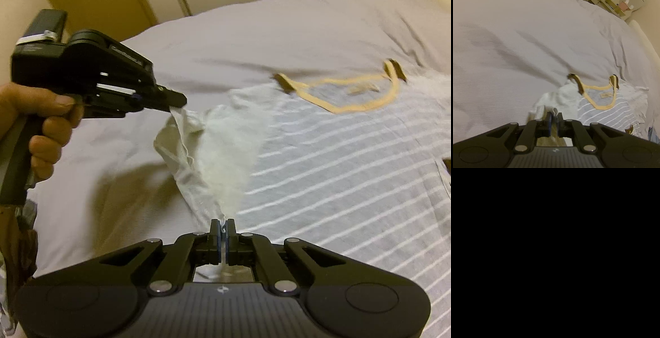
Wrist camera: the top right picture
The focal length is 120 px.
From the camera's viewpoint, the closer of the shirt located at (609,110) and the white bedsheet located at (503,49) is the white bedsheet.
Comparing pixel (652,43) and pixel (580,111), the more distant object is pixel (652,43).
Between pixel (531,104) and pixel (650,120), the one more in the foreground is pixel (531,104).
Pixel (654,89) lies at roughly 613 millimeters from the camera.
From the viewpoint of this photo, pixel (634,22) is 1031 millimeters away.
